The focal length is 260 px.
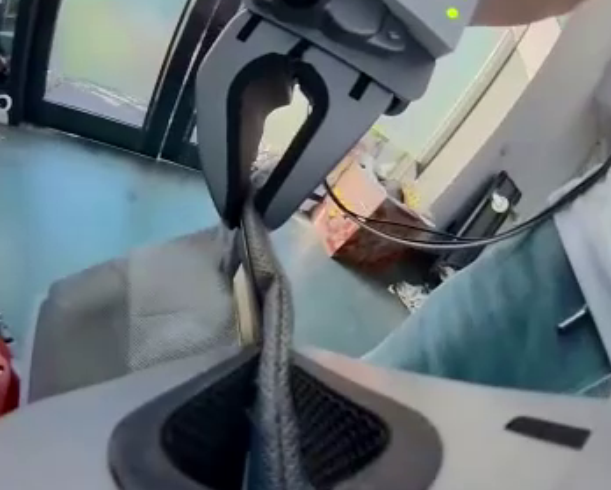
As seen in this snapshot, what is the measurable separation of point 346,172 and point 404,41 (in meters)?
1.485

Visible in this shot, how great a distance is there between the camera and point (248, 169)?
0.457 ft

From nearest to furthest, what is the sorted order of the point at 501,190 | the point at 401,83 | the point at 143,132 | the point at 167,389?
1. the point at 167,389
2. the point at 401,83
3. the point at 143,132
4. the point at 501,190

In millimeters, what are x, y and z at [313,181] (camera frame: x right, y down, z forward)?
(4, -33, 136)

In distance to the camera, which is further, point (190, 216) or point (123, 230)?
point (190, 216)

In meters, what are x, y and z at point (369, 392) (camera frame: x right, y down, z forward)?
(0.020, 0.044, 0.074)

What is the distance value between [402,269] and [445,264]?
0.302 meters

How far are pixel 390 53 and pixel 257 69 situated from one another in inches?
2.72

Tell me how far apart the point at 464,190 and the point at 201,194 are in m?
1.773

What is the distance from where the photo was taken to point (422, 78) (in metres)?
0.120

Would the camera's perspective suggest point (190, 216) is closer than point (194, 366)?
No

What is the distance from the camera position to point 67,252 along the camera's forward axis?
730 mm

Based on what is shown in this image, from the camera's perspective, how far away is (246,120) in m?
0.134

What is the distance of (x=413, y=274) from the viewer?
6.363 feet

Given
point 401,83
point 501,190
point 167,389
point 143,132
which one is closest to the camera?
point 167,389

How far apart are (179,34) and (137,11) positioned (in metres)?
0.216

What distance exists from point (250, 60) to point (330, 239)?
1.480 m

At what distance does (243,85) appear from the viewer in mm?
123

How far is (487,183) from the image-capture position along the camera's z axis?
181.2cm

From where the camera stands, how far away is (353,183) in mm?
1494

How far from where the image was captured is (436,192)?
1.780 meters

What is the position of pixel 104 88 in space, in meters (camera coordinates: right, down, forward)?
(-0.934, -0.742, 0.917)

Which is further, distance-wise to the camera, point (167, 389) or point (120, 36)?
point (120, 36)
